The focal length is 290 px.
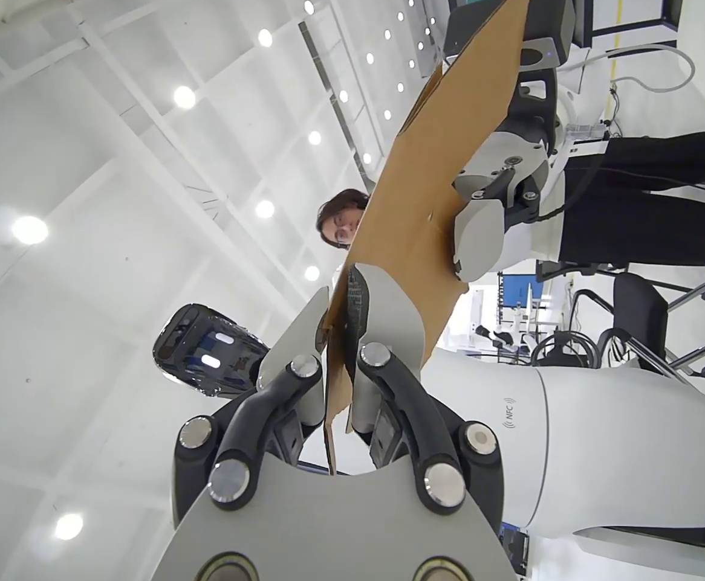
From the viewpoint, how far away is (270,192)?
12.381ft

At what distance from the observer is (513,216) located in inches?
7.62

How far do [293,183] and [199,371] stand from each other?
391.7 cm

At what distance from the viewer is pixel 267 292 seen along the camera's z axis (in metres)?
3.872

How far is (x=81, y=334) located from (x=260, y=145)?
279.5 centimetres

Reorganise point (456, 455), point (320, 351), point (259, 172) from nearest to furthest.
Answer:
point (456, 455)
point (320, 351)
point (259, 172)

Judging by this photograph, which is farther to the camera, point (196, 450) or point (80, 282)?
point (80, 282)

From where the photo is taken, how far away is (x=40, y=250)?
7.324 feet

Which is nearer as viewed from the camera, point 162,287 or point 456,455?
point 456,455

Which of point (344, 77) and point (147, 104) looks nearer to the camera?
point (147, 104)

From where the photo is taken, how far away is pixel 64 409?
99.24 inches

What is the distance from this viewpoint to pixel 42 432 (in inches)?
94.85

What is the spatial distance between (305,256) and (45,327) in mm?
2892

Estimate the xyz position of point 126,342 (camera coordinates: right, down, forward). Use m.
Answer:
(-2.256, 0.512, 2.822)

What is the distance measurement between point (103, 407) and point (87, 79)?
301.9 centimetres

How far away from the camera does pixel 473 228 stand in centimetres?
17.8

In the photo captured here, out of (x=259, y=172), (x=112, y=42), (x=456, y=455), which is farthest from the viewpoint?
(x=259, y=172)

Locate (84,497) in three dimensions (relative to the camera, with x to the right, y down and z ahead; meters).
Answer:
(-2.669, 2.071, 2.703)

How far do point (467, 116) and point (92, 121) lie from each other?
3.498 meters

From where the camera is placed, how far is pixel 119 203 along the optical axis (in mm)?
2587

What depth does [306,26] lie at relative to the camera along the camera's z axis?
12.107ft

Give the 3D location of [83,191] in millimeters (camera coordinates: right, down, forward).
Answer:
(-2342, -859, 2367)

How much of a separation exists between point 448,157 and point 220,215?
3665mm
